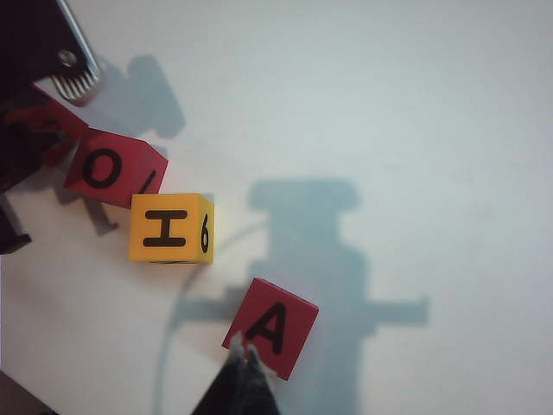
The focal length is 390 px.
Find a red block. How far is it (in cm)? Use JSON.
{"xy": [114, 166], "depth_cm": 29.7}
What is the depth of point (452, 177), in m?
0.33
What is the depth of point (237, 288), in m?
0.32
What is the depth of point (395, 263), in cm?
31.9
